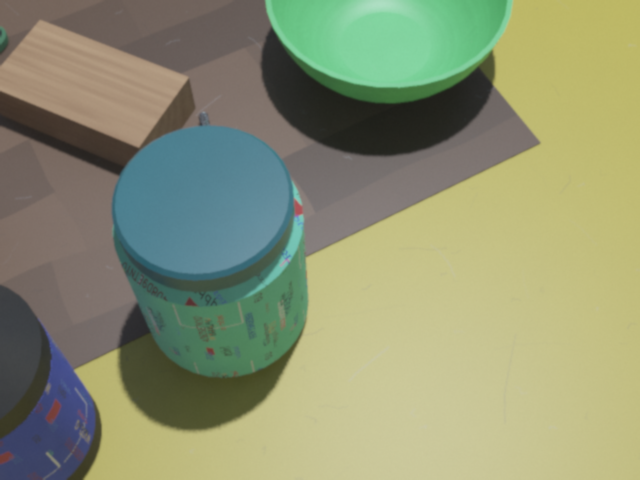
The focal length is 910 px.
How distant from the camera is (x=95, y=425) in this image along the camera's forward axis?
437mm

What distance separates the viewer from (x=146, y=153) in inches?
15.72

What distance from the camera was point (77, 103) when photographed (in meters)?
0.52

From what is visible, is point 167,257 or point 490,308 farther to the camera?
point 490,308

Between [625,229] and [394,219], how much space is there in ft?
0.42

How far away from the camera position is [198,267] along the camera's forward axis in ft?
1.22

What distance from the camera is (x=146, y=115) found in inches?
20.06

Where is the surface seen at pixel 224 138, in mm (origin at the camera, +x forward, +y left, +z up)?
(402, 42, 45)

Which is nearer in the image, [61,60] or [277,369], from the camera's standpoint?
[277,369]

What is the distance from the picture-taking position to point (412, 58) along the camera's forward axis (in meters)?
0.56

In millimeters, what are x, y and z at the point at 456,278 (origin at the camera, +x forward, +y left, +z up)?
(489, -74, -21)

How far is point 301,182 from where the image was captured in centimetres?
52.0

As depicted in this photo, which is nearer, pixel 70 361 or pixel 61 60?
pixel 70 361

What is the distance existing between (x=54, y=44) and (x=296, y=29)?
0.14 metres

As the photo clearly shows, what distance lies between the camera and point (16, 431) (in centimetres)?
35.9

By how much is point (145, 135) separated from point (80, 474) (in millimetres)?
185

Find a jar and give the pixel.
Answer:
[213, 248]

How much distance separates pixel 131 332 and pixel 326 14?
0.24 meters
